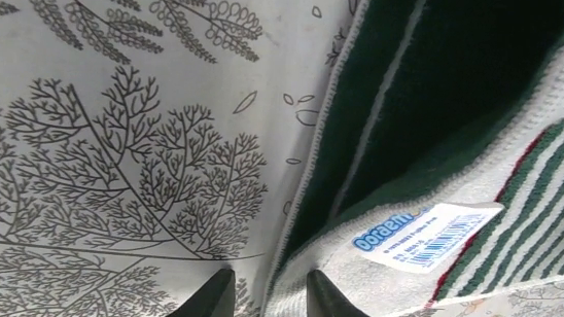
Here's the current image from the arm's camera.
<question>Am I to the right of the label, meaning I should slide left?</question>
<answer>No</answer>
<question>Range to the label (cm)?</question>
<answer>13.6 cm from the camera.</answer>
